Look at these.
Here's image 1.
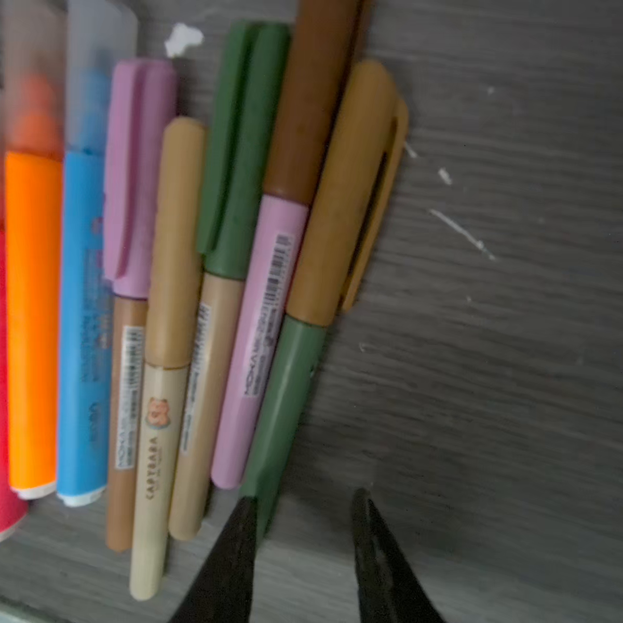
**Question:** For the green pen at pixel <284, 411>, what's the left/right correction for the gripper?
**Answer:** left: 0.006 metres

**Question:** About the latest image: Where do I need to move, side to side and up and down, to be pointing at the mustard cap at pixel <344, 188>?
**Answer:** right: 0.010 metres, then up: 0.075 metres

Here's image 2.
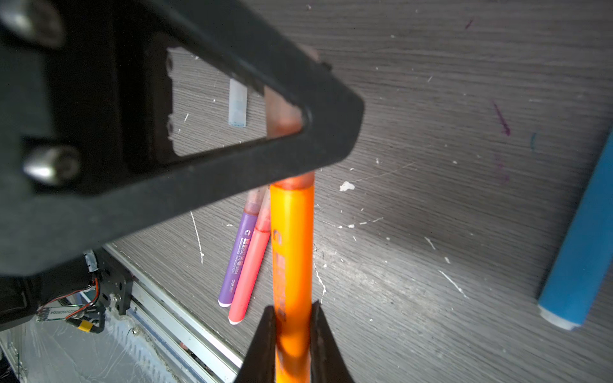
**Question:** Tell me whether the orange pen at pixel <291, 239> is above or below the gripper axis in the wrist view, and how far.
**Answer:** up: 0.044 metres

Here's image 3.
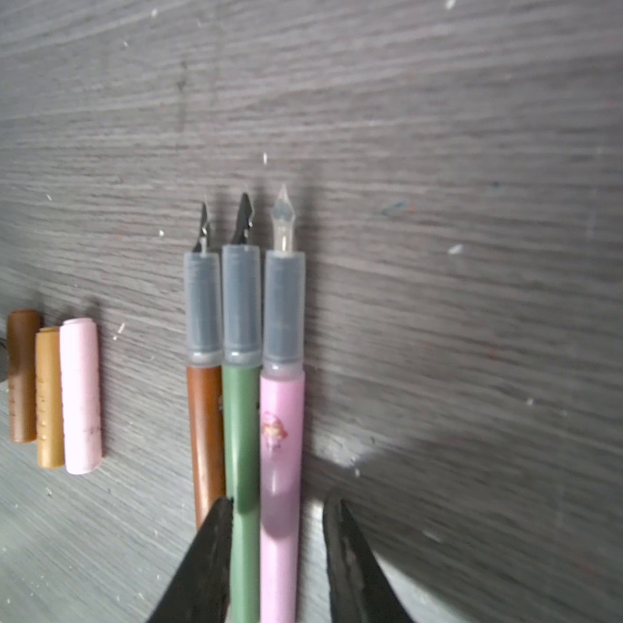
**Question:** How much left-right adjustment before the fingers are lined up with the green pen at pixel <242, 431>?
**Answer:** left: 0.010 metres

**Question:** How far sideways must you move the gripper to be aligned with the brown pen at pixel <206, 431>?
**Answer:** left: 0.021 metres

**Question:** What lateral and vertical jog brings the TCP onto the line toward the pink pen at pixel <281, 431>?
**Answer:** right: 0.001 metres, then up: 0.021 metres

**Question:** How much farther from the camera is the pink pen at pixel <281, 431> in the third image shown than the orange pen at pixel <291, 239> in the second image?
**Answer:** 0.022 metres

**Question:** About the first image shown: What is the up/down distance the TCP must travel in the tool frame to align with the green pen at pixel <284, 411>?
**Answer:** up: 0.022 metres

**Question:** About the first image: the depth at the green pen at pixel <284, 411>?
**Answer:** 0.097 metres

